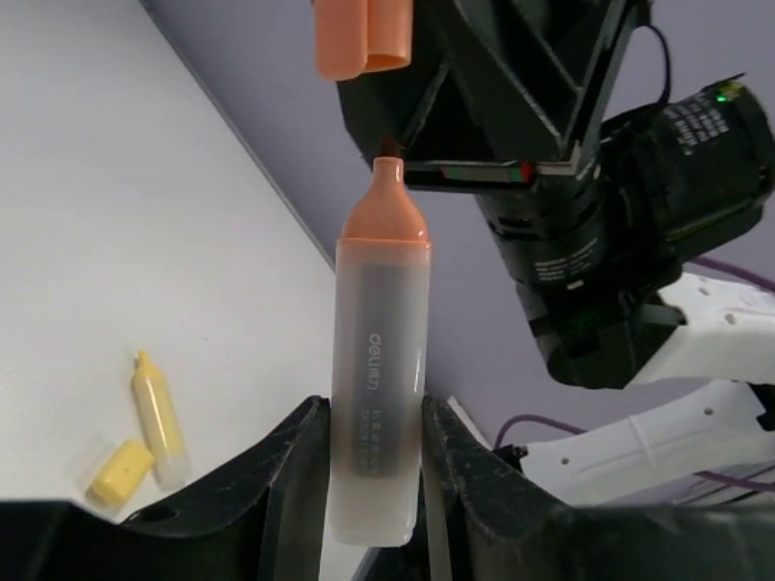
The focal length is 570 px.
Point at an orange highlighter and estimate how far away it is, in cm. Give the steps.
Location: (381, 381)
Endpoints: (373, 547), (387, 155)
Apparent size = √((387 - 373)² + (547 - 155)²) = 392 px
True size ≈ 10.0 cm
Depth = focal length × true size / apparent size = 570 × 10.0 / 392 = 14.5 cm
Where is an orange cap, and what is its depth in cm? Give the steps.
Location: (362, 32)
Endpoints: (316, 36), (411, 36)
Apparent size = 411 - 316 = 95 px
True size ≈ 2.2 cm
Depth = focal length × true size / apparent size = 570 × 2.2 / 95 = 13.2 cm
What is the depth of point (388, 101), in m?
0.170
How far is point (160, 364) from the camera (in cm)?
43.3
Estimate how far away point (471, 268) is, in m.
0.764
